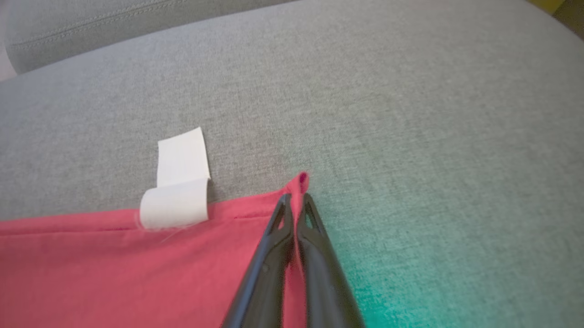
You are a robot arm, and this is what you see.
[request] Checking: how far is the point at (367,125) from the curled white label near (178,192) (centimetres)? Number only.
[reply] 10.2
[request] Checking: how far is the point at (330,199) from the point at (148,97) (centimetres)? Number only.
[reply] 13.3
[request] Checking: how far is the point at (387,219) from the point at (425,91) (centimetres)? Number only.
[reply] 8.6
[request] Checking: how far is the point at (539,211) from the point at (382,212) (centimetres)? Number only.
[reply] 7.6
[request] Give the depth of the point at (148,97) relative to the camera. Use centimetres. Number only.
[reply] 14.4
